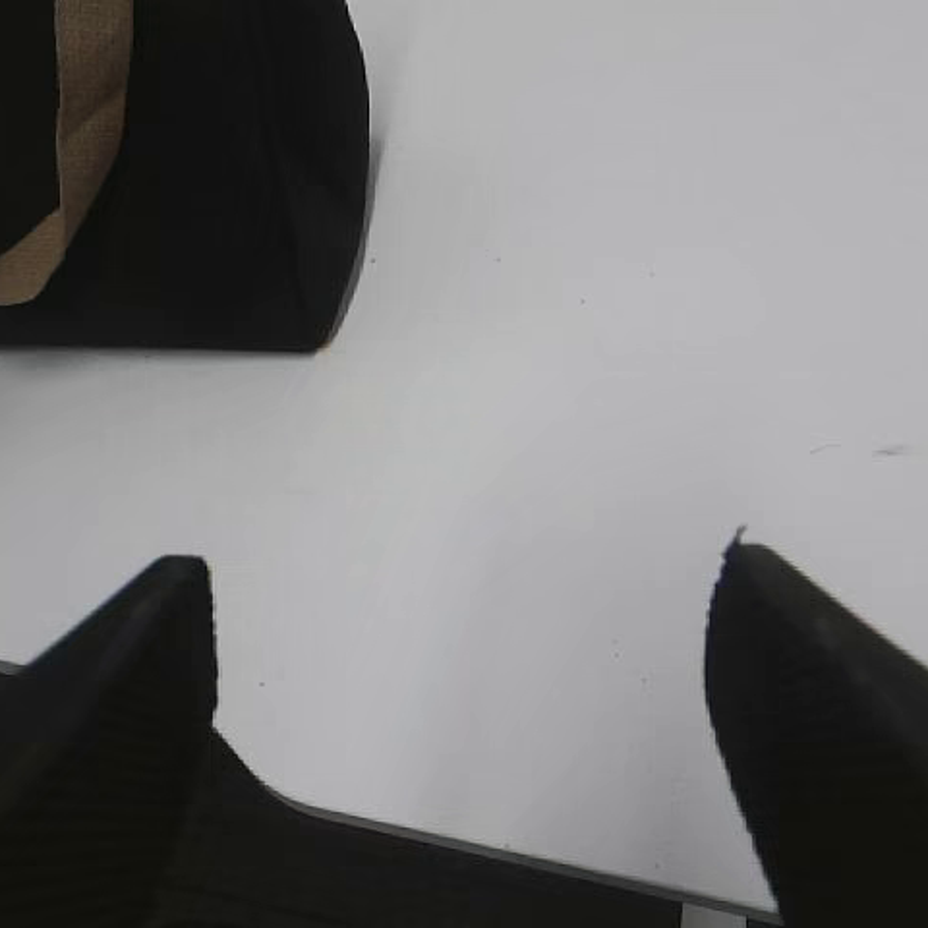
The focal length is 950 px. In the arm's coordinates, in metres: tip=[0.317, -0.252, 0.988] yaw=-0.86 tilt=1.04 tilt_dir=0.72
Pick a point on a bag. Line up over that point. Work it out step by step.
Bag: at (221, 174)
Where the gripper would land: (467, 914)
Gap right in the picture: about -0.089 m
Gap up in the picture: about 0.243 m
Picture right, in the arm's axes = (cos(yaw), sin(yaw)) = (cos(-0.86), sin(-0.86)) = (0.652, -0.758)
Picture up, in the arm's axes = (-sin(yaw), cos(yaw)) = (0.758, 0.652)
Move = gap right * picture right + gap up * picture up = -0.089 * (0.652, -0.758) + 0.243 * (0.758, 0.652) = (0.126, 0.226) m
Goal = tip + move = (0.317, -0.252) + (0.126, 0.226) = (0.443, -0.026) m
Distance to move = sqrt(0.126^2 + 0.226^2) = 0.259 m
Already lined up (within 0.02 m)? 0.259 >= 0.02, so no
